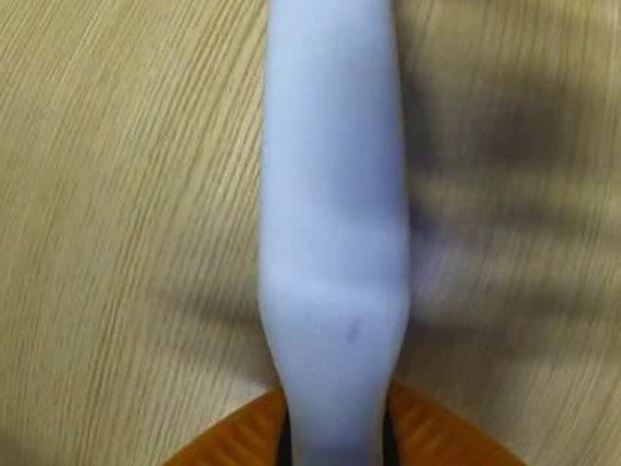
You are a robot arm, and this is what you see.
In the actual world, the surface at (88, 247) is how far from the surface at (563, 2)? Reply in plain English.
About 19.8cm.
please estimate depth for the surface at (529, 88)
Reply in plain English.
It's roughly 13.6cm from the lens.
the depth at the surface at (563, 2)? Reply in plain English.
The surface at (563, 2) sits about 13.3cm away.
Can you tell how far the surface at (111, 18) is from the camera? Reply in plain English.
It's roughly 15.9cm from the lens.
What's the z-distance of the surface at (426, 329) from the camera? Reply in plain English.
The surface at (426, 329) sits about 14.3cm away.
